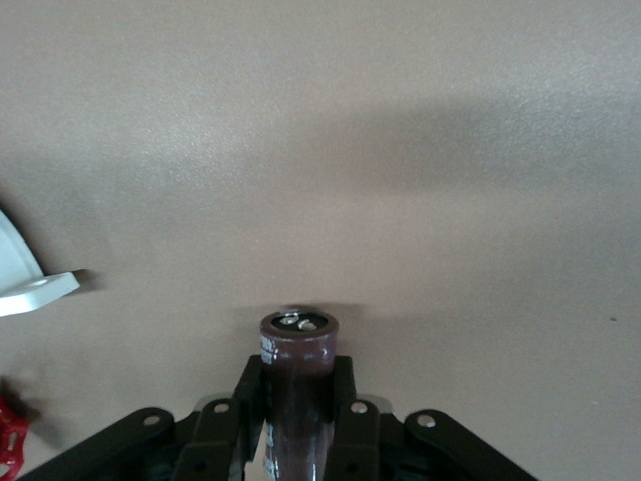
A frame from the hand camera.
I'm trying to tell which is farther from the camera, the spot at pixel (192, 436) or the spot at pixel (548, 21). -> The spot at pixel (548, 21).
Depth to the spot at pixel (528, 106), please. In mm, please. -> Roughly 142 millimeters.
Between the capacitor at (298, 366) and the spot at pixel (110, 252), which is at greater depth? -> The spot at pixel (110, 252).
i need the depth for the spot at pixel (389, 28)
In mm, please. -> Roughly 138 millimeters.
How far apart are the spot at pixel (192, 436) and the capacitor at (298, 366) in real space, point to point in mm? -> Roughly 39 millimeters.
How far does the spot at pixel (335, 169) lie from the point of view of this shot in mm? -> Roughly 152 millimeters.
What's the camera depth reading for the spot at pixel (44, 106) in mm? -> Roughly 153 millimeters.
